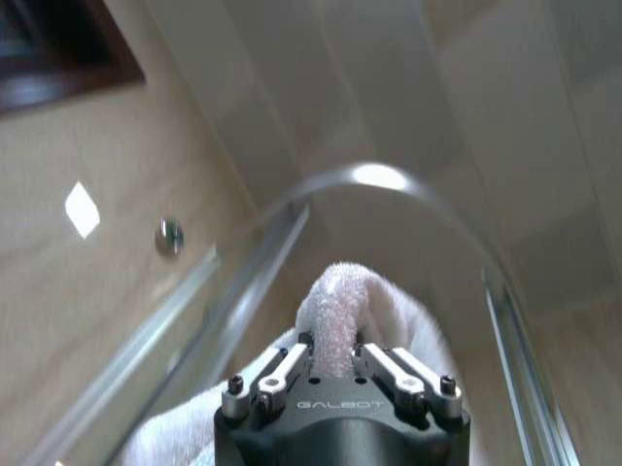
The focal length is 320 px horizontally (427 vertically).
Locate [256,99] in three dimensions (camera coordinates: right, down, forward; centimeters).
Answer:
(-23.6, -41.8, 128.4)

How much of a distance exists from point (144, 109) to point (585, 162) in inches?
60.05

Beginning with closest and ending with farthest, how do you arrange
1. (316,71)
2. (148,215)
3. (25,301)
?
(25,301) → (148,215) → (316,71)

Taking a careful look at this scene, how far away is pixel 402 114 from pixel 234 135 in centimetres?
69.9

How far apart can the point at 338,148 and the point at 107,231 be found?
0.817m

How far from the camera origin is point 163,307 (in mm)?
935

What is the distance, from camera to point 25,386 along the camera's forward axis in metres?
0.656

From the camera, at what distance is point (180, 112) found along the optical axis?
1259mm

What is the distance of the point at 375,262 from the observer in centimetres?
137.3

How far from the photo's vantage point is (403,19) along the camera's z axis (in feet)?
3.443

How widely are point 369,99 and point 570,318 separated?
3.250 ft

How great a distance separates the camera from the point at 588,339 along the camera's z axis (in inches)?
43.79

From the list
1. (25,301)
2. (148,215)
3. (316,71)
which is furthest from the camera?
(316,71)

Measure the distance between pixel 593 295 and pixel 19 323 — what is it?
1.763 meters

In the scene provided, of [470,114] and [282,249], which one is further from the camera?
[470,114]

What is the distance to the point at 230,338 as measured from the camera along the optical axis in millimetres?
554

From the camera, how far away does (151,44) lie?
1.232 meters

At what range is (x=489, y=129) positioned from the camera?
1.093 m

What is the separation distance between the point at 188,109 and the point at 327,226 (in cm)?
68.3

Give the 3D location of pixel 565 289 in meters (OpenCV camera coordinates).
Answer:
(0.966, 0.154, 1.207)

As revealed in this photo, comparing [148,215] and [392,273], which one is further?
[392,273]

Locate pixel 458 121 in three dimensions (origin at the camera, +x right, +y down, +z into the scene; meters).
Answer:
(0.508, -0.304, 1.111)
